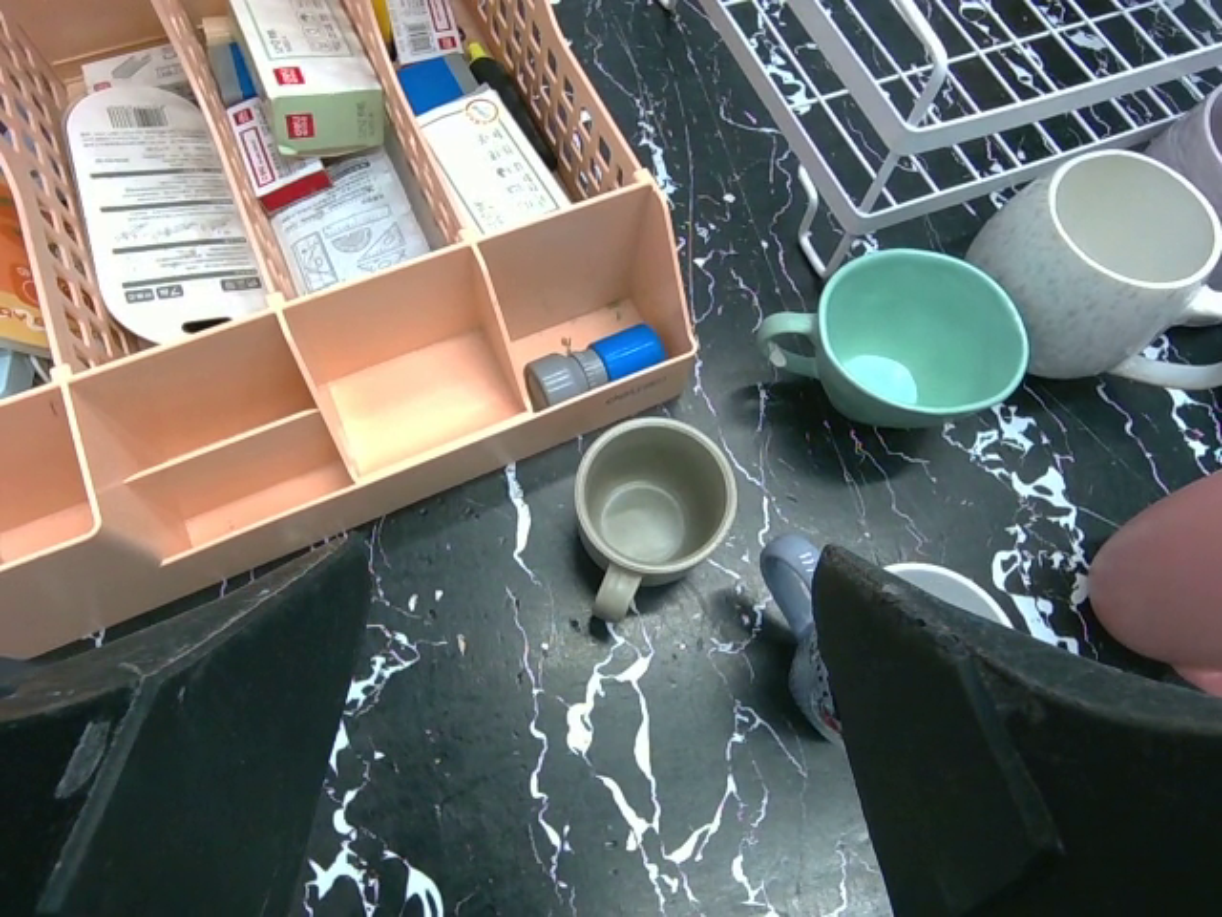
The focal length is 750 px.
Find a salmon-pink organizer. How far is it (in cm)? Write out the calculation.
Location: (172, 467)
Opposite edges: (48, 328), (690, 328)
Size in pixels = 690 − 48 = 642 px
Real size ≈ 26.0 cm
Distance from the camera = focal length × real size / size in pixels = 750 × 26.0 / 642 = 30.4 cm
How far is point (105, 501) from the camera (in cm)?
26.3
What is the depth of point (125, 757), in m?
0.07
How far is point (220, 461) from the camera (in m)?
0.30
